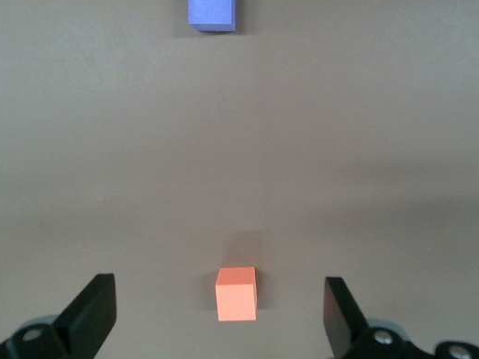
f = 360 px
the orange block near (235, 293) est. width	7 centimetres
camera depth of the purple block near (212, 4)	48 centimetres
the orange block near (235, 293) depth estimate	56 centimetres
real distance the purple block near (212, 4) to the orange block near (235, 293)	43 centimetres
